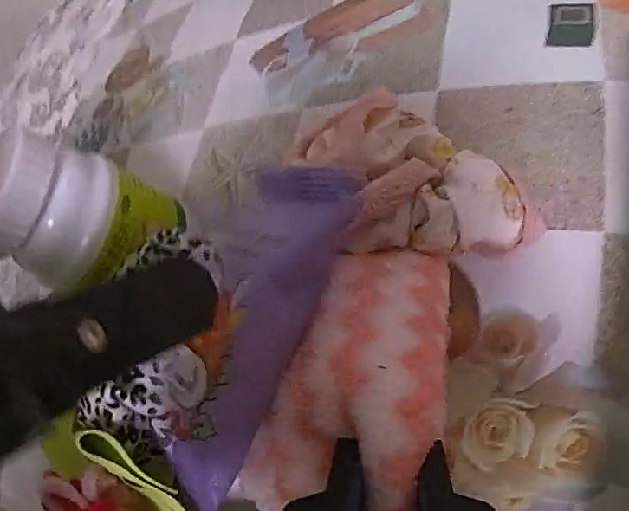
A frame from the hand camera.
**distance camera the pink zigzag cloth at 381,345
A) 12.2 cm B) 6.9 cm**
A

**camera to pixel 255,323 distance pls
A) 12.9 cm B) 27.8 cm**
A

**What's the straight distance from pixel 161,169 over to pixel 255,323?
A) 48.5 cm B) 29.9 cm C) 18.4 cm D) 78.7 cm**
C

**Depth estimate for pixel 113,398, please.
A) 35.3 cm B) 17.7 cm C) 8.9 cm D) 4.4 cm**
B

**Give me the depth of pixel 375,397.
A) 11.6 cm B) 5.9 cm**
A

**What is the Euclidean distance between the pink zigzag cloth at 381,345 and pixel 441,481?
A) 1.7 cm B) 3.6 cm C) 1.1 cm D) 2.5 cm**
B

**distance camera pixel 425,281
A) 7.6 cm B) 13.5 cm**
B

